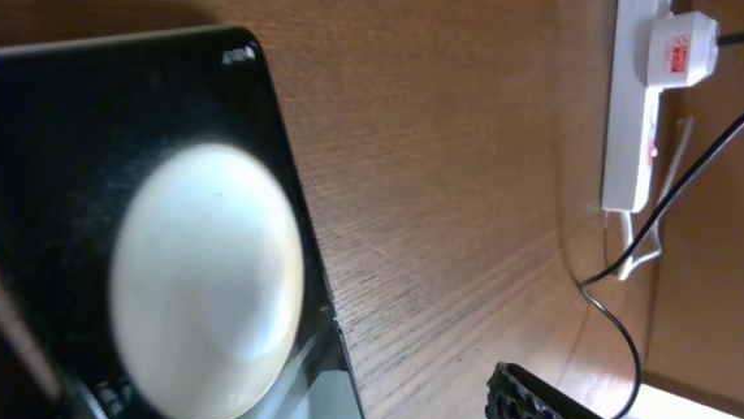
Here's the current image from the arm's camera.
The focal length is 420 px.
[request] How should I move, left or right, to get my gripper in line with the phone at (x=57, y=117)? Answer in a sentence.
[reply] Horizontally, the phone at (x=57, y=117) is offset from the gripper to the left.
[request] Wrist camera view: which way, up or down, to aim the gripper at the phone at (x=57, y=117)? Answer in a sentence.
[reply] In the camera picture, the jaws need to travel toward the phone at (x=57, y=117) by going up.
